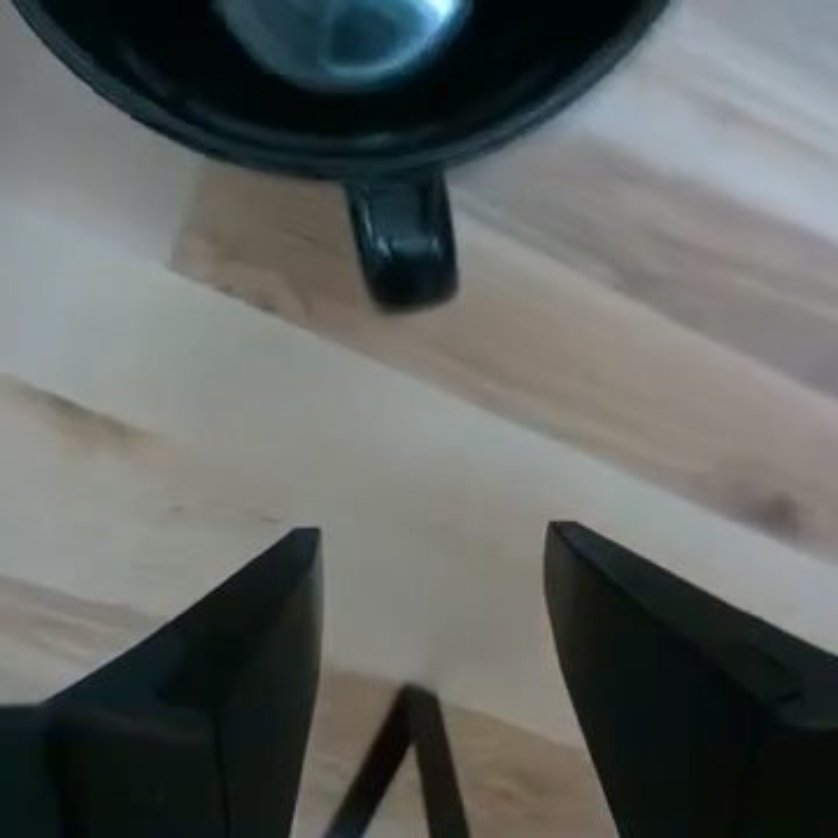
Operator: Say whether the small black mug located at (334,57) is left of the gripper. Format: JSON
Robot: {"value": true}
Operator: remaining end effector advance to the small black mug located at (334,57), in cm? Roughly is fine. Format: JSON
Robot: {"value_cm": 11}
